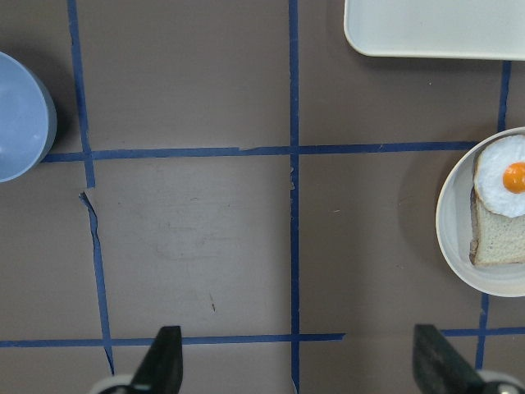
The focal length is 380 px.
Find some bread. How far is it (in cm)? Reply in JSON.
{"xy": [498, 242], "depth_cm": 45.0}
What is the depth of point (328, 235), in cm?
46.3
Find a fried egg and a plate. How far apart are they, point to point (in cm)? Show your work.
Fried egg: pixel (500, 168), depth ≈ 42.4 cm
Plate: pixel (504, 281), depth ≈ 46.5 cm
Offset in the image plane ≈ 13.8 cm
Depth offset = 46.5 − 42.4 = 4.1 cm
Distance = √(offset in the image plane² + depth offset²) = √(13.8² + 4.1²) = 14.4 cm
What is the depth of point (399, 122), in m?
0.439
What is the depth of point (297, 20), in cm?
41.7
